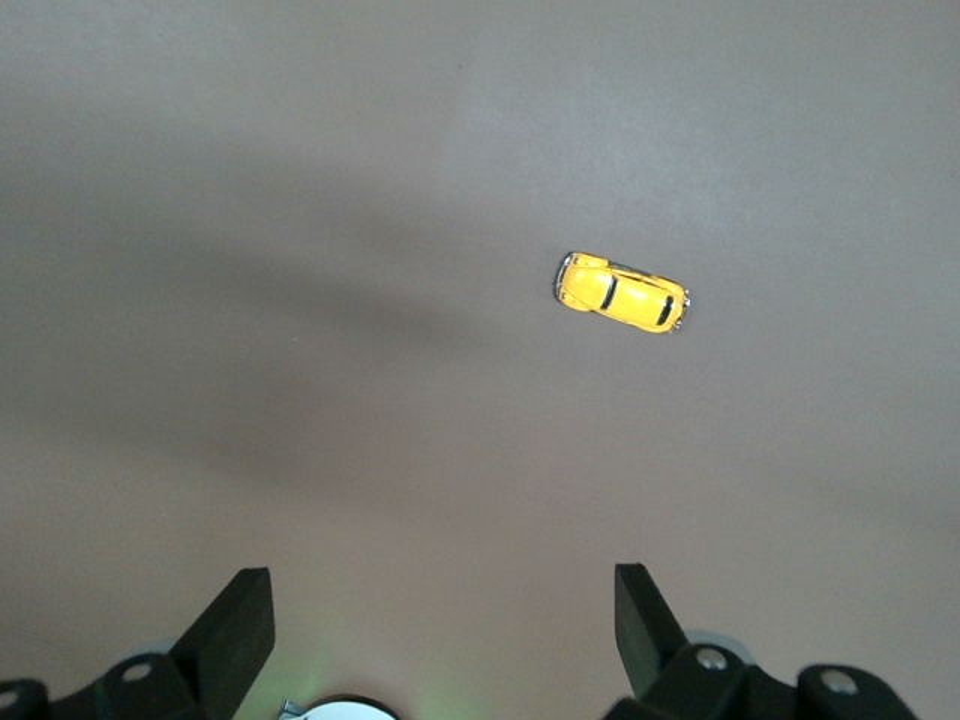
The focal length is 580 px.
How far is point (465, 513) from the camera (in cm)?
58.0
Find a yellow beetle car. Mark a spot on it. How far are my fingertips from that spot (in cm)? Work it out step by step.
Where the fingertips would meet: pixel (445, 573), depth ≈ 16.4 cm
Yellow beetle car: pixel (638, 299), depth ≈ 46.7 cm
Ahead = object depth − fingertip depth = 46.7 − 16.4 = 30.3 cm
Right of the fingertips ≈ 13.5 cm
Down from the fingertips ≈ -11.1 cm
Straight-line distance = √(ahead² + right² + down²) = √(30.3² + 13.5² + (-11.1)²) = 35.0 cm
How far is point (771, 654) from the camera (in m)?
0.613
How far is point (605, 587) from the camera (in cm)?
59.8
